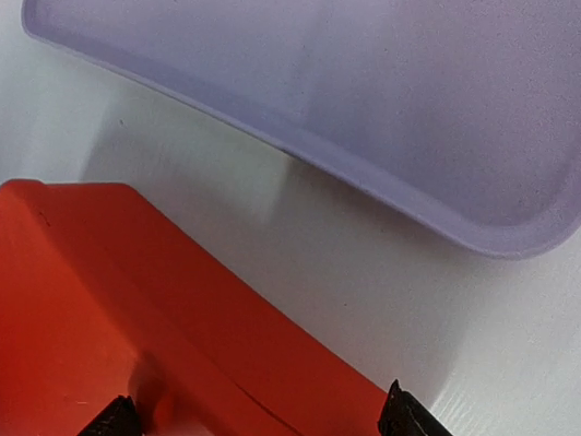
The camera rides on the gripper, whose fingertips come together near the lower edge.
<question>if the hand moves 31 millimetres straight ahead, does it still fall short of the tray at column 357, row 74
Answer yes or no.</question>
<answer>Yes.</answer>
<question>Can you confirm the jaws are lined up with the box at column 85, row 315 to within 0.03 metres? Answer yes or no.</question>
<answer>No.</answer>
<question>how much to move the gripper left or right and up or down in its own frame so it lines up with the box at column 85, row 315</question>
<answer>Left by 49 millimetres, then up by 23 millimetres.</answer>
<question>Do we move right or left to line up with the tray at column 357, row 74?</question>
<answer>Right.</answer>
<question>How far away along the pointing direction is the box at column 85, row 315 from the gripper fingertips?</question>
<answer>Roughly 16 millimetres.</answer>
